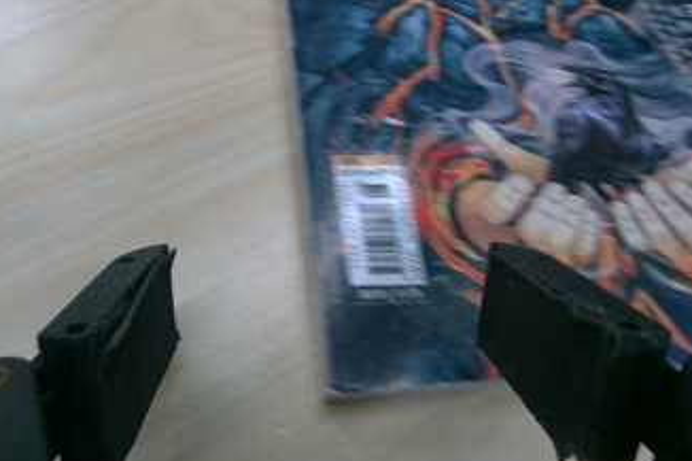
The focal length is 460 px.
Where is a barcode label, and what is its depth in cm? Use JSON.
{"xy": [385, 262], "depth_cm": 12.8}
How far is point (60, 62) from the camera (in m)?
0.143
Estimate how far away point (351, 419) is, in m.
0.110
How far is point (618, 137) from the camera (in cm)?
15.2
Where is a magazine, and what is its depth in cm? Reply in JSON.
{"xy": [523, 111], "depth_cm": 15.1}
